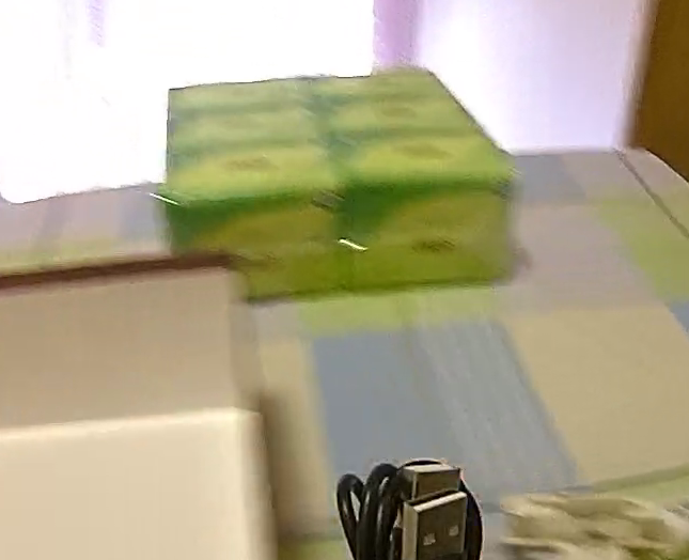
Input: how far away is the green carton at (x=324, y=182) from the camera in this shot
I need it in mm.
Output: 572mm from the camera.
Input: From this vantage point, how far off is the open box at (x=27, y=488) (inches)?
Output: Approximately 17.6in.
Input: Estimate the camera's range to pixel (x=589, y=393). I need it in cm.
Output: I'd estimate 52.7cm.
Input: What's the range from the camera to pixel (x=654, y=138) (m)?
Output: Approximately 0.889m.
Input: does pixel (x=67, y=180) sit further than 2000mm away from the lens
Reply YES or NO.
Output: NO
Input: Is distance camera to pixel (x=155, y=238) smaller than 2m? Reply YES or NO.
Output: YES
